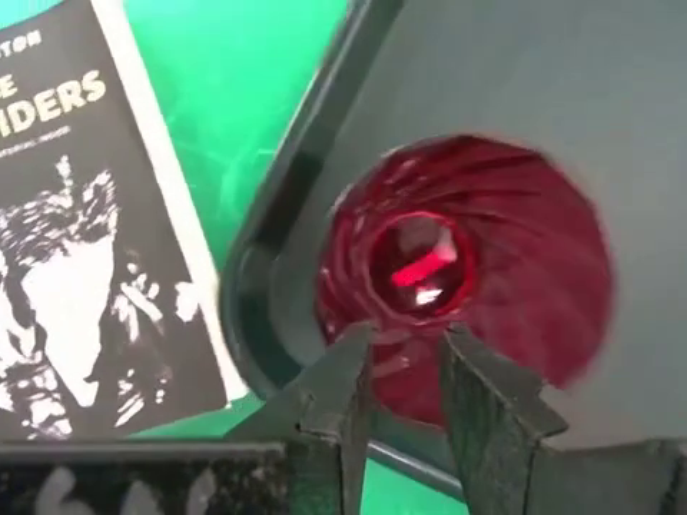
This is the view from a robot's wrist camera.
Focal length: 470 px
farther item, the spot at (375, 53) vs the spot at (610, 462): the spot at (375, 53)
nearer the camera, the spot at (115, 409) or the spot at (505, 242): the spot at (505, 242)
estimated depth of the spot at (168, 401): 26 cm
dist the spot at (505, 242) to the spot at (90, 286): 22 cm
distance the spot at (168, 401) to the spot at (172, 135): 15 cm
3D dist the spot at (375, 53) to the spot at (610, 462): 26 cm
